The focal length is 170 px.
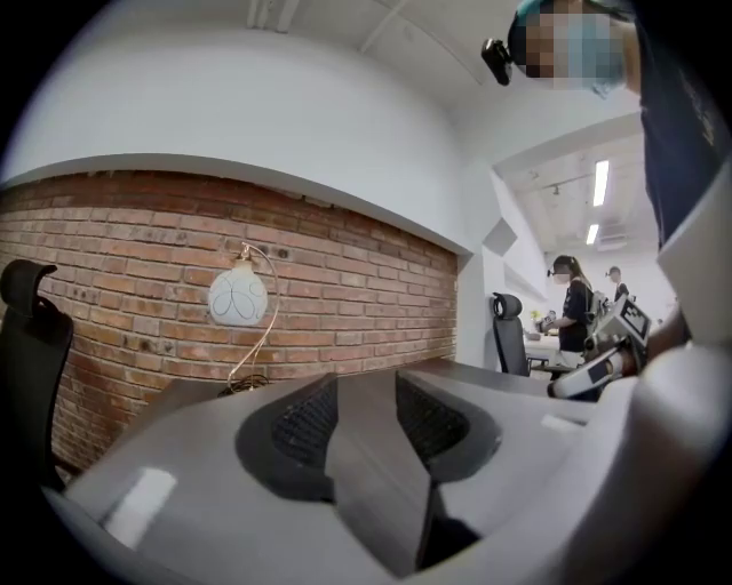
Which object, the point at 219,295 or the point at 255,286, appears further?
the point at 255,286

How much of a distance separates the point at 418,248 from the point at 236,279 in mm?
844

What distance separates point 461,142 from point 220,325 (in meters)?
2.109

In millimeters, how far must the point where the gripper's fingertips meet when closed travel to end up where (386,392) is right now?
491

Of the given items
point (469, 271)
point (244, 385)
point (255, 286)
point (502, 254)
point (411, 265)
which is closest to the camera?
point (255, 286)

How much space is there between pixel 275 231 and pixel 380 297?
1.628 feet

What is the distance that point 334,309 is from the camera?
641mm

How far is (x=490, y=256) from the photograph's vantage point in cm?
102.4

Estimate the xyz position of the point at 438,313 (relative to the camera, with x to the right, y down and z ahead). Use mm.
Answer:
(413, 139, 968)

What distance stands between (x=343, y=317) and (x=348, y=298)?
7.4cm

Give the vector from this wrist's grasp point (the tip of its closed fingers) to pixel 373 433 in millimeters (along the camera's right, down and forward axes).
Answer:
(2, 258, 198)

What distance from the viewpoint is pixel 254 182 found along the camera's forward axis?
461 mm

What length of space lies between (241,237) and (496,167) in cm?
167.4

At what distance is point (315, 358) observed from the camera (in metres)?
0.584

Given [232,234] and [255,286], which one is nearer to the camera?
[255,286]

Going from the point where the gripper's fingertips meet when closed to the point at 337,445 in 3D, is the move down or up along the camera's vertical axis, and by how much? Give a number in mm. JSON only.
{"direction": "down", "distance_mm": 249}

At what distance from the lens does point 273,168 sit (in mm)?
422

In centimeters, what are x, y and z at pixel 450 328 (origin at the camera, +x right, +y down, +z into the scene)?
(51.9, 24.5, 102.4)

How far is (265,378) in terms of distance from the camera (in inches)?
18.83

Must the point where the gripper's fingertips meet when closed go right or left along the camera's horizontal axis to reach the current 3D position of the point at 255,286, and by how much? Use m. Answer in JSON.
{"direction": "left", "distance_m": 0.244}

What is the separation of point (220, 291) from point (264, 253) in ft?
0.943

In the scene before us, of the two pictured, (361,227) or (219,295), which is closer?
(219,295)

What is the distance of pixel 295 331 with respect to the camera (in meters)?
0.560

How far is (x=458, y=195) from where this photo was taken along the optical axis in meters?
0.996

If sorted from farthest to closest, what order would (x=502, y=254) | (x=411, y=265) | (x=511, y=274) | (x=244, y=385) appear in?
(x=511, y=274) > (x=502, y=254) > (x=411, y=265) > (x=244, y=385)

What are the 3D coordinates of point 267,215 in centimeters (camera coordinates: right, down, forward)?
(-35.9, -26.6, 52.9)

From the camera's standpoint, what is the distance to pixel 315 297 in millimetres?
605
